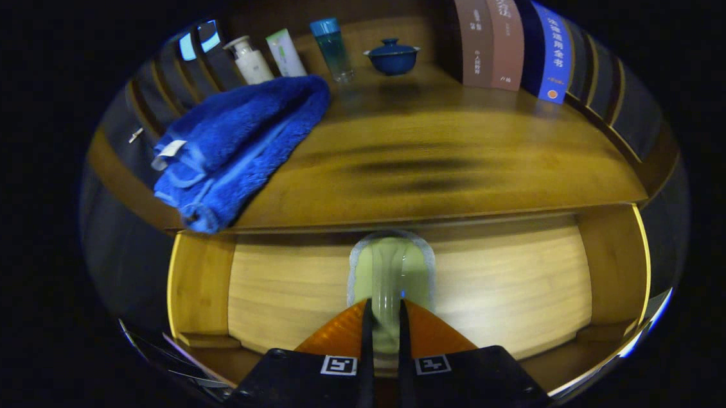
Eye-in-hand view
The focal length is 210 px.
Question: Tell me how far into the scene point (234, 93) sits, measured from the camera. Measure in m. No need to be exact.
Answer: 0.17 metres.

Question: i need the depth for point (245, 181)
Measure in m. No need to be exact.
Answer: 0.13 metres.

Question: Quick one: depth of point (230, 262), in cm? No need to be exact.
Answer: 26 centimetres.

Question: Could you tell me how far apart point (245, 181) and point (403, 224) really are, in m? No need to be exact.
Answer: 0.11 metres.

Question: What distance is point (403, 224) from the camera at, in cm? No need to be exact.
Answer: 11 centimetres.

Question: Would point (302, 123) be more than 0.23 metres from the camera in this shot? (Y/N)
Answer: N.

